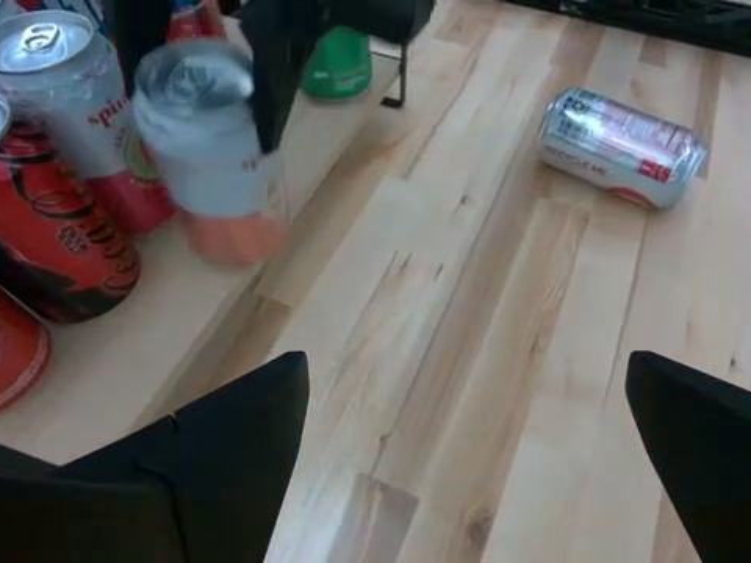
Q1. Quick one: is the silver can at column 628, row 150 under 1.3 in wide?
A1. no

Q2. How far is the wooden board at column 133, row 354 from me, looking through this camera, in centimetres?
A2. 28.8 cm

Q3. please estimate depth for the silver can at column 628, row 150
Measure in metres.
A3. 0.390 m

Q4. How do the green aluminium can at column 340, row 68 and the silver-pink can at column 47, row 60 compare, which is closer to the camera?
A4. the silver-pink can

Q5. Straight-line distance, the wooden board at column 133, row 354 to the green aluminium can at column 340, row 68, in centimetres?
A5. 25.4 cm

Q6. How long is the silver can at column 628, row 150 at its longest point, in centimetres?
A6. 12.1 cm

